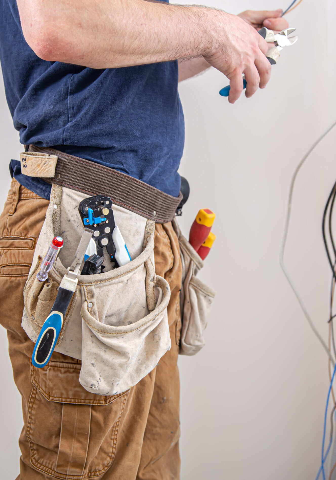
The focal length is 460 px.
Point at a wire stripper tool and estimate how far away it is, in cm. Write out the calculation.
Position in the image: (104, 229)
Opposite edges: (88, 197), (120, 266)
Span in pixels = √((120 - 88)² + (266 - 197)²) = 76 px
Physical span ≈ 10.7 cm
Depth = focal length · physical span / span in pixels = 460 · 10.7 / 76 = 64.8 cm
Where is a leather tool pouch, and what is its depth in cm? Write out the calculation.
Position in the image: (102, 301)
Opposite edges: (64, 187), (130, 386)
Span in pixels = √((130 - 64)² + (386 - 187)²) = 210 px
Physical span ≈ 29.8 cm
Depth = focal length · physical span / span in pixels = 460 · 29.8 / 210 = 65.3 cm
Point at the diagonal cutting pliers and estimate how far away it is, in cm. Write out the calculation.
Position in the image: (271, 52)
Opposite edges: (222, 96), (295, 28)
Span in pixels = √((295 - 222)² + (96 - 28)²) = 100 px
Physical span ≈ 16.7 cm
Depth = focal length · physical span / span in pixels = 460 · 16.7 / 100 = 76.8 cm
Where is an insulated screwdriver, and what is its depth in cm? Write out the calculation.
Position in the image: (201, 228)
Opposite edges: (193, 248), (208, 209)
Span in pixels = √((208 - 193)² + (248 - 209)²) = 42 px
Physical span ≈ 8.5 cm
Depth = focal length · physical span / span in pixels = 460 · 8.5 / 42 = 93.1 cm
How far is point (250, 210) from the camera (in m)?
1.175
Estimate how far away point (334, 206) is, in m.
1.096
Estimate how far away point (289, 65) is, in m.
1.079
